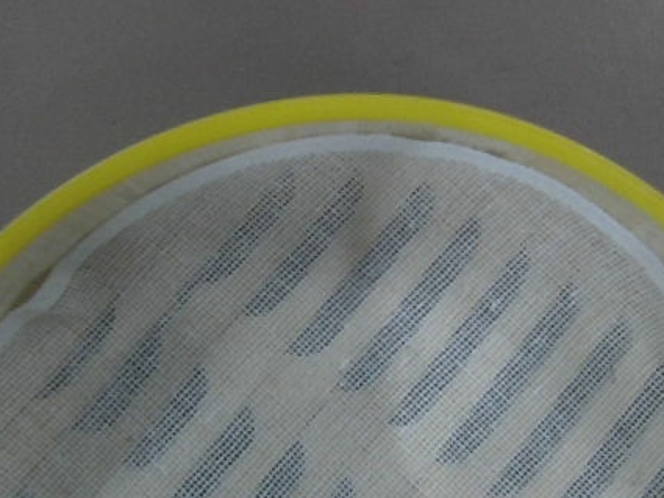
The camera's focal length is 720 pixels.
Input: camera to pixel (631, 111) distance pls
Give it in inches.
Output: Approx. 8.6 inches.
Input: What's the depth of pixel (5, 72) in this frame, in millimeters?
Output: Approx. 226 millimeters.
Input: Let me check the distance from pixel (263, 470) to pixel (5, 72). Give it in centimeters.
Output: Approx. 14.2 centimeters.
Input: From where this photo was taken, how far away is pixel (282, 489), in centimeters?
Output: Approx. 18.1 centimeters.
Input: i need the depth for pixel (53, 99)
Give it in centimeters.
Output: Approx. 22.4 centimeters.
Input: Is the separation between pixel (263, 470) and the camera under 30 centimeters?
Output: Yes.
